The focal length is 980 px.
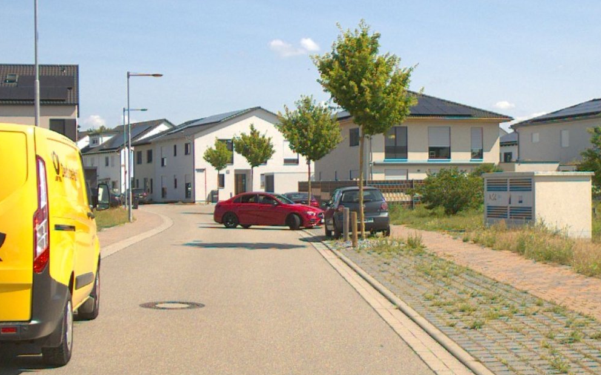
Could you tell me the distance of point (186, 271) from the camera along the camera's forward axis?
58.5ft

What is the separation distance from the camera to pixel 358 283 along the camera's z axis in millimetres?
15942

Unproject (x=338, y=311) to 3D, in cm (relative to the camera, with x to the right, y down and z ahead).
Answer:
(49, 150, 1233)

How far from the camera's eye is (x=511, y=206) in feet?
98.0

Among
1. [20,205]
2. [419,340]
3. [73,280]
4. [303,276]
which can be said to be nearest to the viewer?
[20,205]

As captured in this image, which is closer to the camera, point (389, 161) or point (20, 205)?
point (20, 205)

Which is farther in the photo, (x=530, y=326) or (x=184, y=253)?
(x=184, y=253)

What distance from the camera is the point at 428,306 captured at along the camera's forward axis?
1259 centimetres

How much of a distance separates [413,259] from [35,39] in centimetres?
1027

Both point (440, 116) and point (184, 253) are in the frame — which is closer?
point (184, 253)

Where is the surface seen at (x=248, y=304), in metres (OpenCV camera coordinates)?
(-0.70, 1.49, 13.07)

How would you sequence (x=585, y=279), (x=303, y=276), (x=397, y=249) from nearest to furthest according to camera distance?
(x=585, y=279) < (x=303, y=276) < (x=397, y=249)

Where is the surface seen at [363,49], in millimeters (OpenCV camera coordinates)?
(1640, -3408, 25285)

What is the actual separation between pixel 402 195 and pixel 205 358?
40181mm

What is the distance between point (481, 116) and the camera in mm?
66952

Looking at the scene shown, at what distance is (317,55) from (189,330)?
50.6ft

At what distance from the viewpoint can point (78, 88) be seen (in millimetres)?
62850

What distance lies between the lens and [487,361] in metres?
8.74

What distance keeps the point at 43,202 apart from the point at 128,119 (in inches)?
1449

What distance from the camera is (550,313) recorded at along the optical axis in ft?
37.5

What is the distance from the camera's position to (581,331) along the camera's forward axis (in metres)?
9.84

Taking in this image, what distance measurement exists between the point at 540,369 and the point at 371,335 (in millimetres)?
2469

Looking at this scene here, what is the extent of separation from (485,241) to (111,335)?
49.0 feet
